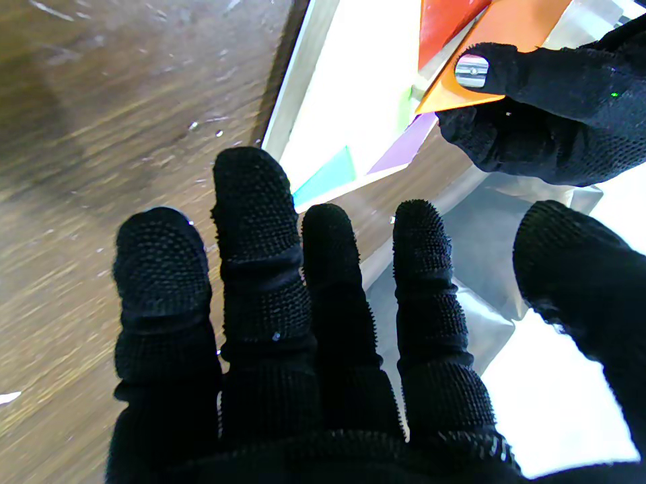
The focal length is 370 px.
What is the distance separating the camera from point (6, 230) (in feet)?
0.317

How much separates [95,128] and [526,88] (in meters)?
0.172

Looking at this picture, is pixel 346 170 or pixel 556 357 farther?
pixel 556 357

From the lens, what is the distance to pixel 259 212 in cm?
7.3

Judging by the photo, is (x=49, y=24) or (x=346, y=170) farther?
(x=346, y=170)

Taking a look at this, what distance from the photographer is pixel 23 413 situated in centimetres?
16.0

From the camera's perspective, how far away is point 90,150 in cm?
9.8

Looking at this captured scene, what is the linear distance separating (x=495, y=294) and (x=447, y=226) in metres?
0.125

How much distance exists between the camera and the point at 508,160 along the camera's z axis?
8.40 inches

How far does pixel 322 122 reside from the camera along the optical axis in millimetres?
157

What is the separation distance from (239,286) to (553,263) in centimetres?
6.2

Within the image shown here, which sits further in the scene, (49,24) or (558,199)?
(558,199)

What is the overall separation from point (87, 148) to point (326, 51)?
0.081 meters

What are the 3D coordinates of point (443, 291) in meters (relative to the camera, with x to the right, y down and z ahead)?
(0.036, 0.015, 0.111)

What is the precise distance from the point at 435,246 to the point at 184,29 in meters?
0.091

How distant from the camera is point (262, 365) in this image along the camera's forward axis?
7.5cm

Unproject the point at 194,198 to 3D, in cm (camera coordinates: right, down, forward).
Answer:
(-5.0, -1.7, 14.5)

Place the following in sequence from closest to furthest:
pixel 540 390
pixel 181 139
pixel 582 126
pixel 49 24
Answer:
pixel 49 24 < pixel 181 139 < pixel 582 126 < pixel 540 390

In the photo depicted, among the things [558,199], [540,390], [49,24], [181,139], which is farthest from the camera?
[558,199]

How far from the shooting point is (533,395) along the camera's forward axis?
1.692 feet

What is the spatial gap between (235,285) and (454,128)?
0.181 metres

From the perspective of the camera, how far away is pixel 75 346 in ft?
0.506

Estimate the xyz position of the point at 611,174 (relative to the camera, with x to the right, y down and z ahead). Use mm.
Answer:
(152, -36, 188)
